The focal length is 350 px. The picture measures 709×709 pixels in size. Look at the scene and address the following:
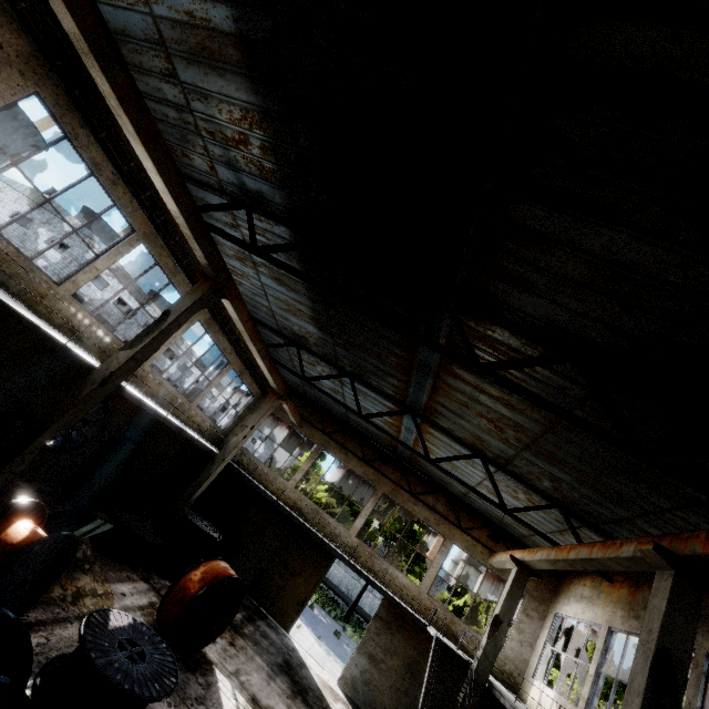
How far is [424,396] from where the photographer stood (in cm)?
1220

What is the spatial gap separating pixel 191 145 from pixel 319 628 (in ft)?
87.7

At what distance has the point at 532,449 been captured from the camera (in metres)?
10.3

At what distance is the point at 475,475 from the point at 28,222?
176 feet

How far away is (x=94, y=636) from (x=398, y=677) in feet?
46.3

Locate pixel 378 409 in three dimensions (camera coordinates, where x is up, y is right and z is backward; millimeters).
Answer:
(-2477, 1076, -16016)

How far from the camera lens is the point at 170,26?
6656mm

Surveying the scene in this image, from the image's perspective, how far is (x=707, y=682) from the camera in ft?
26.3

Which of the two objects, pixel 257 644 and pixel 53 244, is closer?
pixel 53 244

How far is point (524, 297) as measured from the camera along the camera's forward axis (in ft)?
21.4

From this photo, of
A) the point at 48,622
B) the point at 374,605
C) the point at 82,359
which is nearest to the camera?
the point at 48,622

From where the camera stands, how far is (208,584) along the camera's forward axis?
30.5ft

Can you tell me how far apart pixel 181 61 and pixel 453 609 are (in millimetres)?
30475

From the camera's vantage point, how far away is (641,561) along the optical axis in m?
7.31

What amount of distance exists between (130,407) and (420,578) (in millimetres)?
28134

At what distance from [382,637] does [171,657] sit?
469 inches

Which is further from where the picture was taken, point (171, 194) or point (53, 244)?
point (53, 244)

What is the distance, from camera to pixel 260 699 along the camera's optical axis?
9953 millimetres

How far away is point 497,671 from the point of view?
1498 cm

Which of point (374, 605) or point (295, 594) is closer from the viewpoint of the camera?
point (295, 594)

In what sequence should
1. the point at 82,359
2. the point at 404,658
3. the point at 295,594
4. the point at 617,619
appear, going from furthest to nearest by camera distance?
1. the point at 295,594
2. the point at 404,658
3. the point at 617,619
4. the point at 82,359

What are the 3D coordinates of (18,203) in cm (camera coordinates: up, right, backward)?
(1472, -3272, -3450)

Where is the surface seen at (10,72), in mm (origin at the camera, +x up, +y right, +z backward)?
(5673, -6921, -7133)
